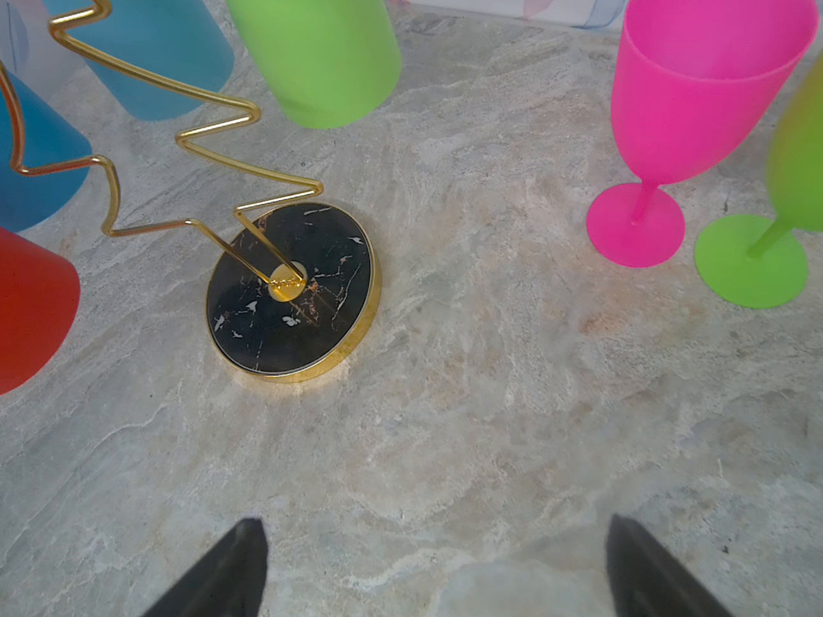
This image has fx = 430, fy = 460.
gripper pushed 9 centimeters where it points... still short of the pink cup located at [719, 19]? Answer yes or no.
Yes
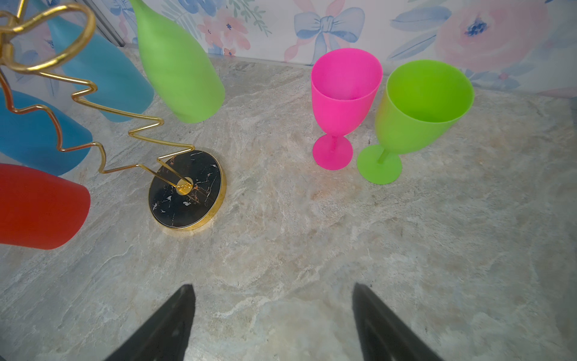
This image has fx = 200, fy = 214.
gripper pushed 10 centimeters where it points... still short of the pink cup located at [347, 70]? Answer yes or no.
Yes
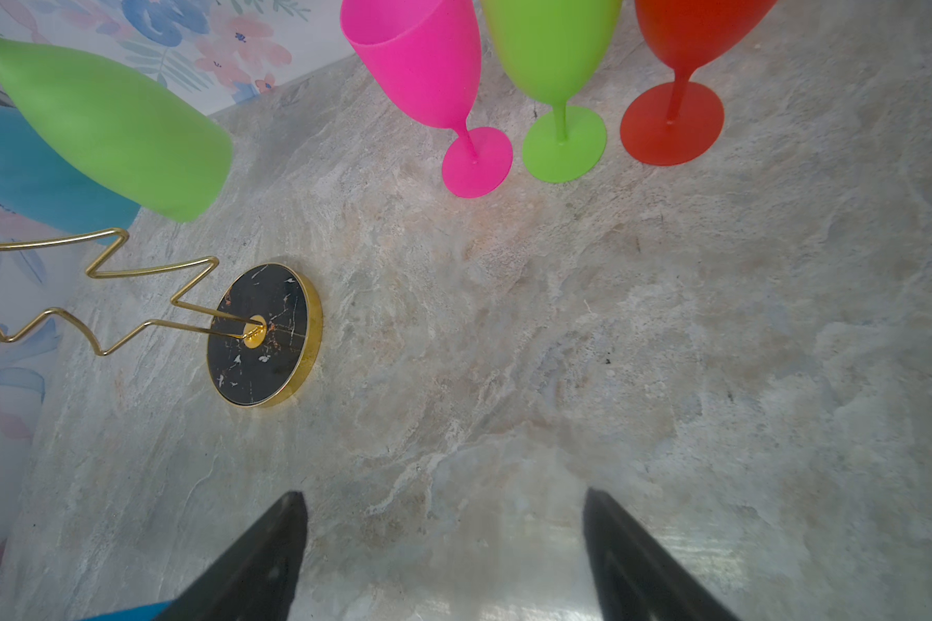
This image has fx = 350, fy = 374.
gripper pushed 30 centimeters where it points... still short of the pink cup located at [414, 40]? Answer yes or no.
No
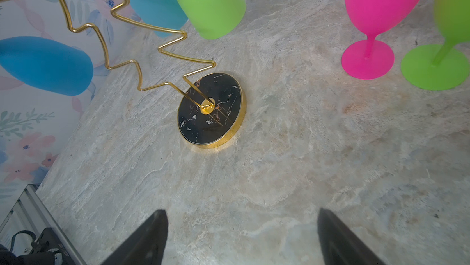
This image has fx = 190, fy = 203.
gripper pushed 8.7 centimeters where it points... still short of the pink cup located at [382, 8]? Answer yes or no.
Yes
